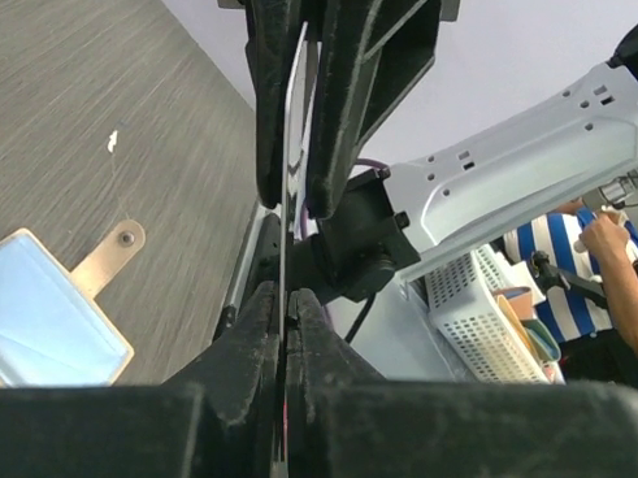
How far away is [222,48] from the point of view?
68.8 centimetres

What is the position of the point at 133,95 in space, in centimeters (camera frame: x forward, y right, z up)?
(49.8, -16.9, 13.0)

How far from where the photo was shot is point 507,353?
88.1cm

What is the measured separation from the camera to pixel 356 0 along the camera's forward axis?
0.121 metres

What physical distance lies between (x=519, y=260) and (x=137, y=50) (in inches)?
50.75

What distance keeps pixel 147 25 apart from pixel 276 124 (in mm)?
531

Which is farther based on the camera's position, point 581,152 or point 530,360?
point 530,360

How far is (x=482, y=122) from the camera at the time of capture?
748mm

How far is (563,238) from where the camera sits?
1602 mm

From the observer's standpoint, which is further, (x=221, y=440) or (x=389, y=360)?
(x=389, y=360)

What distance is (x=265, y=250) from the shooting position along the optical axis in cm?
55.1

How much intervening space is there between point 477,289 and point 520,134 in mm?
433

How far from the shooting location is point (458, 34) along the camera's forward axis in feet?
2.228

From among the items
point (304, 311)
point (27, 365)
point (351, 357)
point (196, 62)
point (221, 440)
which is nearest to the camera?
point (221, 440)

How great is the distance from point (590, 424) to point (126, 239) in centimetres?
35.5

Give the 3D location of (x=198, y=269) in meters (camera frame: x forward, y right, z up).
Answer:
(0.457, -0.099, -0.025)

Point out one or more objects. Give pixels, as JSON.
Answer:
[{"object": "thin credit card", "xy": [285, 256]}]

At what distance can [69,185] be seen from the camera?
378mm
